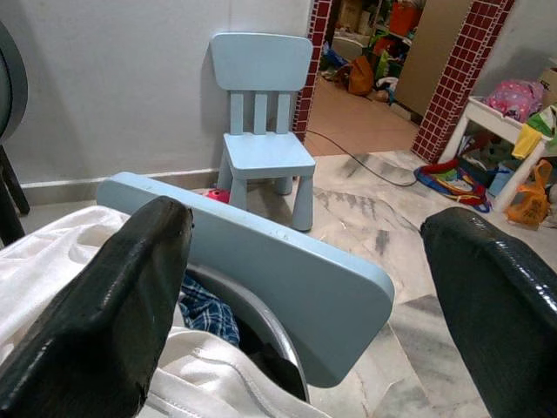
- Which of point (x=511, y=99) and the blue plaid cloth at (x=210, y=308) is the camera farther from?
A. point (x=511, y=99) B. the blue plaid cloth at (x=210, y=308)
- A.
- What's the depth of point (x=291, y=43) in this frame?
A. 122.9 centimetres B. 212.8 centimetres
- A.
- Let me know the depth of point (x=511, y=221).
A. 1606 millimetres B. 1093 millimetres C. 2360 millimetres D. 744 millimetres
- A.
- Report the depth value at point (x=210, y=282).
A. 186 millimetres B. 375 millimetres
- B.
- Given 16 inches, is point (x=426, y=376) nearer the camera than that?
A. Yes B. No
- B.
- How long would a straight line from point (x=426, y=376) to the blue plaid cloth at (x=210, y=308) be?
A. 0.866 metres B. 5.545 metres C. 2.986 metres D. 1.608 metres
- A.
